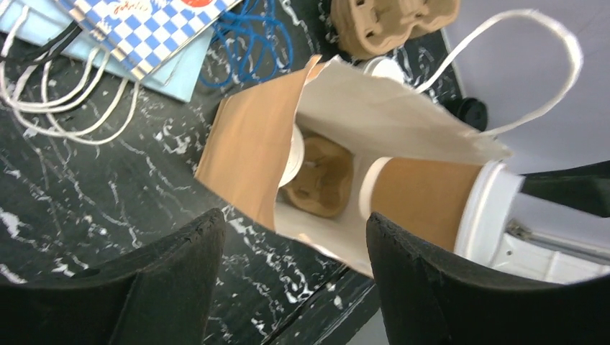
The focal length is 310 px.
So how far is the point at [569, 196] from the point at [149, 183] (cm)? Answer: 41.4 centimeters
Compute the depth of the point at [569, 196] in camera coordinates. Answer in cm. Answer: 21.6 centimeters
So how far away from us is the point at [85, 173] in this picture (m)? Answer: 0.353 meters
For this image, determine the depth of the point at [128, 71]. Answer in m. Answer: 0.336 meters
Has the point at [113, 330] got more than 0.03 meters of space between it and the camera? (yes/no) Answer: yes
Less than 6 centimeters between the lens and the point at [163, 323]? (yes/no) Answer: no
